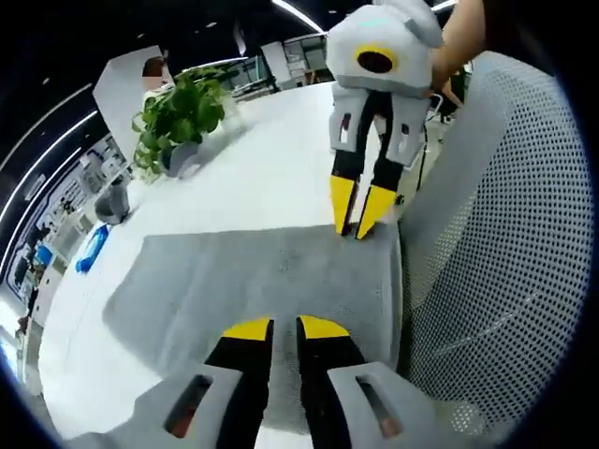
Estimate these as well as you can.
Tell me the distance from the camera to the point at <304, 142>. Round it.
=> Approx. 39 cm
Distance, the point at <255, 152> to the point at <202, 282>? Round it.
=> Approx. 33 cm
Depth of the point at <177, 124> from the viewer? Round it.
=> Approx. 44 cm
Not the pixel distance, the real one: how far is the point at <434, 153> from the point at <310, 71>? Round it.
=> Approx. 460 cm
How far is the point at <411, 128> located from the point at <304, 142>? Round it.
=> Approx. 30 cm
Answer this for the image: the point at <310, 71> closer to the camera than the point at <411, 128>? Answer yes or no.
=> No
